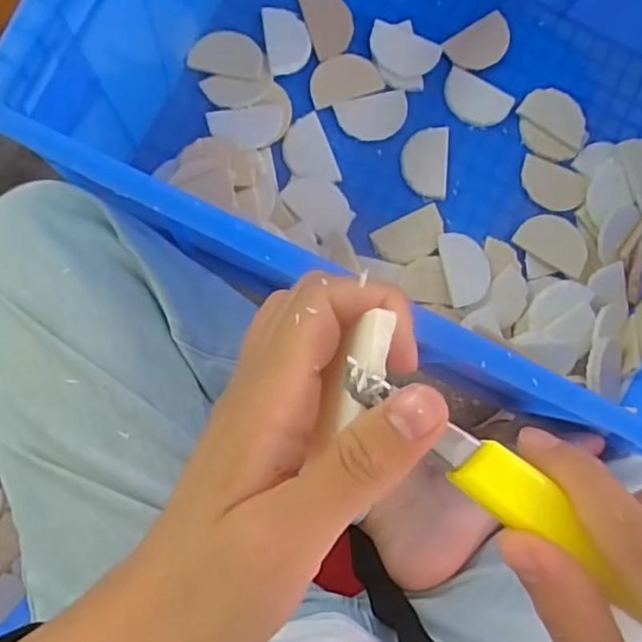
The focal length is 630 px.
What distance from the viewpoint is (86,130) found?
0.47m

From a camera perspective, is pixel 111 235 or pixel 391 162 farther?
pixel 391 162

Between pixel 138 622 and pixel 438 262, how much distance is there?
453mm

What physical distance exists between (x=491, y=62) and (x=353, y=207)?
194 millimetres

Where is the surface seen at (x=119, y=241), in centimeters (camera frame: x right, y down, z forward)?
(-13.2, -5.2, 41.5)

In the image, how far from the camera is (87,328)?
1.319 feet

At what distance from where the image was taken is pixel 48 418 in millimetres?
394

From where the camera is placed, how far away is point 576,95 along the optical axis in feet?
2.02

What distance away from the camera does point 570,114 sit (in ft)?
1.96

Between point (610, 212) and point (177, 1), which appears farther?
point (610, 212)

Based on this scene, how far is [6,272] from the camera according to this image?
408 mm

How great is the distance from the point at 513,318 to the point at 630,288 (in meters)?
0.11

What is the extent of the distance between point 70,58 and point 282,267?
0.19m

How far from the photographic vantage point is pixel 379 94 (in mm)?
593

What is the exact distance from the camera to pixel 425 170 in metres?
0.59

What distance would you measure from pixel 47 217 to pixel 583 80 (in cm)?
50.8

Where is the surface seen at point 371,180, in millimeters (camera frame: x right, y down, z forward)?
(46, -131, 588)

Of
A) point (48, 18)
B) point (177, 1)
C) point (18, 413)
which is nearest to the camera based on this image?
point (48, 18)

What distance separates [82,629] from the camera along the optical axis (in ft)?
0.61

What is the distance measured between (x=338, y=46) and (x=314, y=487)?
53.1 centimetres

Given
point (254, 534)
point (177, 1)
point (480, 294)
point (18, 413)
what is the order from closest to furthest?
1. point (254, 534)
2. point (18, 413)
3. point (177, 1)
4. point (480, 294)

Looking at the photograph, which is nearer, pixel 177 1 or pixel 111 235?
pixel 111 235

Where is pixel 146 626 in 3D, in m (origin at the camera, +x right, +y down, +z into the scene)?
(-0.048, 0.084, 0.174)
